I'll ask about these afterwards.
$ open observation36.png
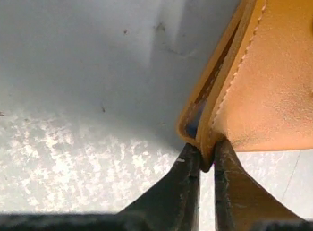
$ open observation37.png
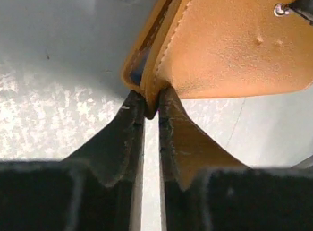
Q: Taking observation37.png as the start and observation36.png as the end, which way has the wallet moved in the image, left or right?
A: right
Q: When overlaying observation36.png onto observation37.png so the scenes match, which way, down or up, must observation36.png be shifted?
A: up
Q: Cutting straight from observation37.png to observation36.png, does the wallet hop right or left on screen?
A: right
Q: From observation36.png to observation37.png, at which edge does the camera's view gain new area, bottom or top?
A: bottom
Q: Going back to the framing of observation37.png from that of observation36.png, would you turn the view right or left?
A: right
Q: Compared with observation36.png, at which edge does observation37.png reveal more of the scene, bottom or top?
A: bottom
